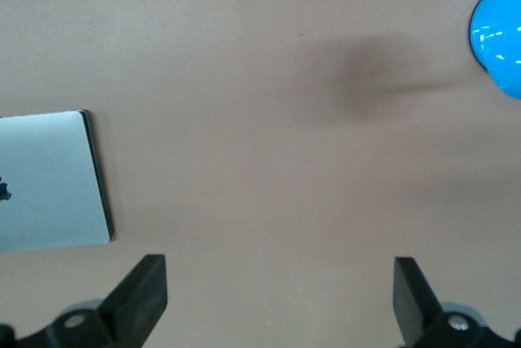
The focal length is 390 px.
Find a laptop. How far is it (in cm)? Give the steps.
Position in the image: (44, 195)
Edge pixels: (39, 114), (49, 247)
Size in the image = sqrt((49 - 39)^2 + (247 - 114)^2) = 133 px
Real size ≈ 21.1 cm
Depth = focal length * real size / size in the image = 390 * 21.1 / 133 = 61.9 cm
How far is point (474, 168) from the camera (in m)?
0.588
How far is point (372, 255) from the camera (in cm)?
61.3
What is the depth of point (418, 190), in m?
0.594
